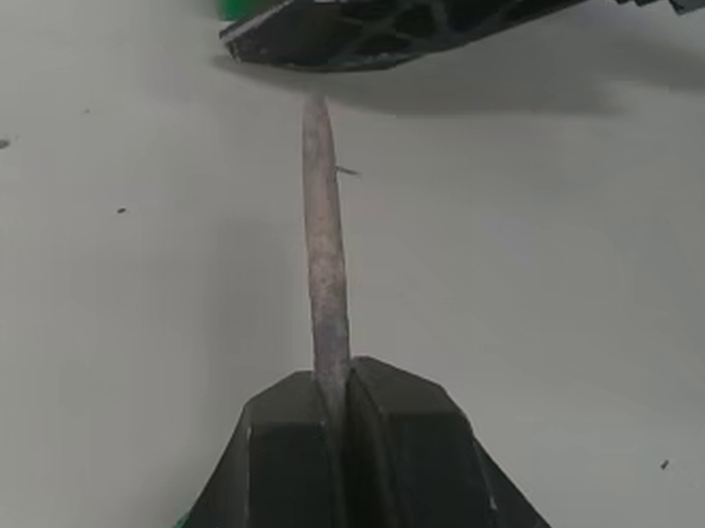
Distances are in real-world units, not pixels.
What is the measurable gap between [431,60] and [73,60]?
0.071m

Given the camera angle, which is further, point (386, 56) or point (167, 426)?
point (386, 56)

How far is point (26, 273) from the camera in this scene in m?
0.127

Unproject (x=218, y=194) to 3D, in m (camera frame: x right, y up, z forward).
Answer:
(-0.023, 0.012, 0.144)

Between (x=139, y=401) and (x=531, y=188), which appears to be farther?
(x=531, y=188)

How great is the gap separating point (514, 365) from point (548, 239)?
1.10 inches

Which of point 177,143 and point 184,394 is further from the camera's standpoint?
point 177,143

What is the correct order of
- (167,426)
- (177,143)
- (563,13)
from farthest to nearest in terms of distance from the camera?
(563,13) > (177,143) > (167,426)

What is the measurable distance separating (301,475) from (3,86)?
0.107 metres

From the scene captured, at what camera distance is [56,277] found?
128mm

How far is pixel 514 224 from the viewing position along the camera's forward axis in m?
0.156

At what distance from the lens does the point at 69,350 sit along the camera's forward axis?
122mm

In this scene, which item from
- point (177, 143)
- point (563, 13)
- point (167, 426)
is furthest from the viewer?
point (563, 13)

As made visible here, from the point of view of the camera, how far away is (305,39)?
0.516 feet

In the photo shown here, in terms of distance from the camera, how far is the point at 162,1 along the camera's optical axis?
0.167 meters

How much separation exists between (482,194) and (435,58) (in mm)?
35

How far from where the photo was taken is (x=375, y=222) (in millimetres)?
149

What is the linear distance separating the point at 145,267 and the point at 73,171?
0.075ft

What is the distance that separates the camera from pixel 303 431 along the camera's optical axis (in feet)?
0.254

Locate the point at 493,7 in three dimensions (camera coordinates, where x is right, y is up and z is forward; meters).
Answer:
(0.025, 0.046, 0.158)

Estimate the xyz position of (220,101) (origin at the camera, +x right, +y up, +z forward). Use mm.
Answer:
(-25, 30, 156)

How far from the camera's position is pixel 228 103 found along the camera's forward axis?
156 mm
